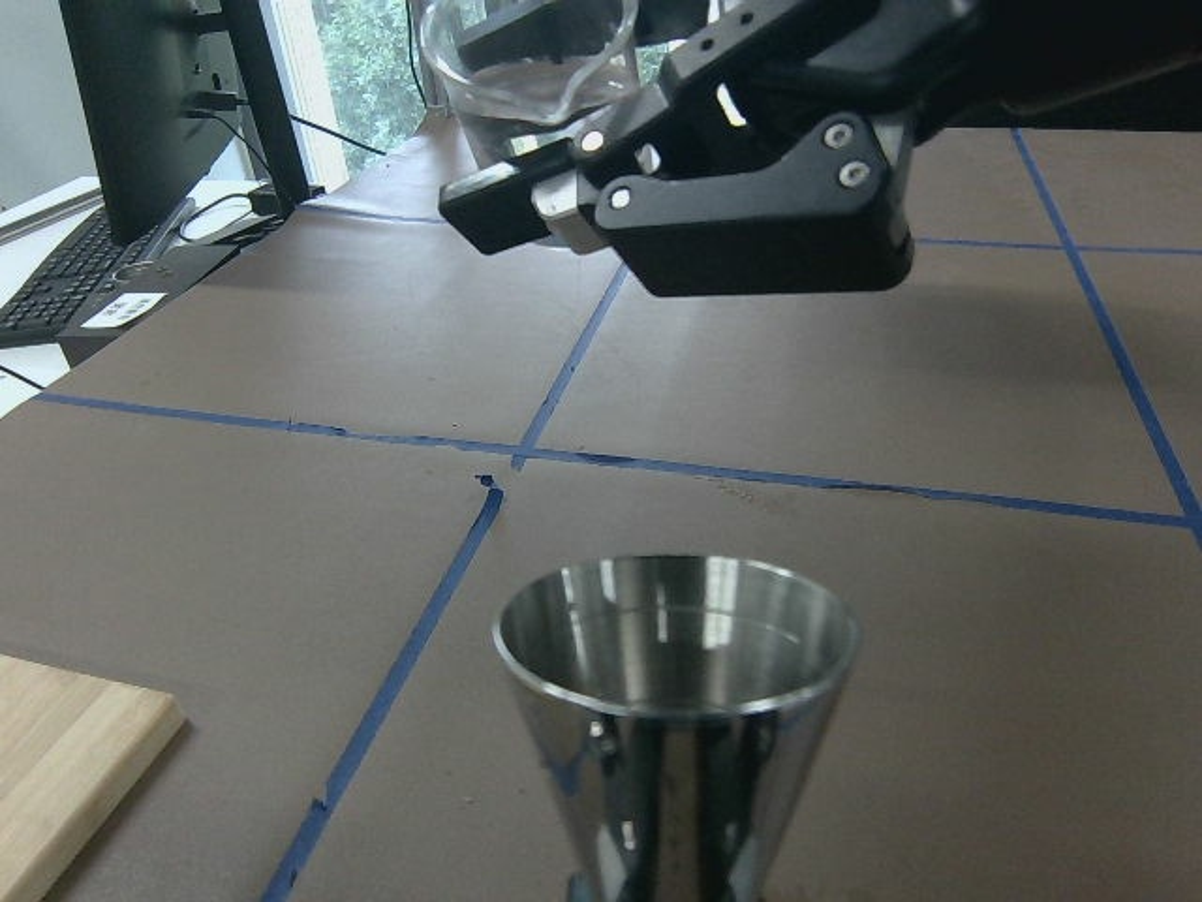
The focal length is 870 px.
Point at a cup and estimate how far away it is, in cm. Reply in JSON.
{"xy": [707, 728], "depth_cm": 18.7}
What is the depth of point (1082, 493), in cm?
51.6
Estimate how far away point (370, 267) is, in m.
0.86
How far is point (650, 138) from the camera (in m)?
0.19
